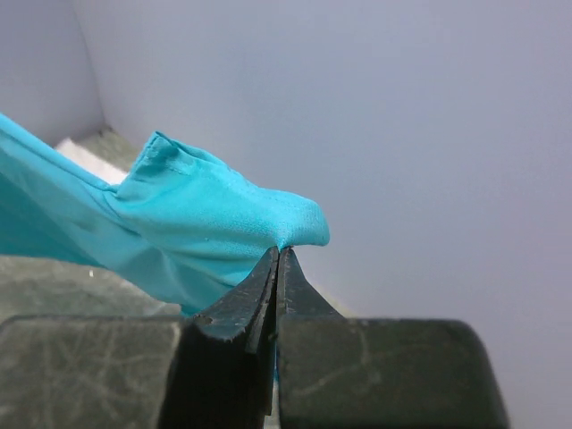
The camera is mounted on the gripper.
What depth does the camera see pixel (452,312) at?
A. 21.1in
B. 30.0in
A
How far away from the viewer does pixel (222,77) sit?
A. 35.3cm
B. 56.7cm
B
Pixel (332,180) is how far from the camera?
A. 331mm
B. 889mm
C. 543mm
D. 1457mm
C
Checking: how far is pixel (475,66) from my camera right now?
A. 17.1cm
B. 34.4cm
B
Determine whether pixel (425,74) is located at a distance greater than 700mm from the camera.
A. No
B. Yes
A
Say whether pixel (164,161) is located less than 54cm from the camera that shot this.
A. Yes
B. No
A
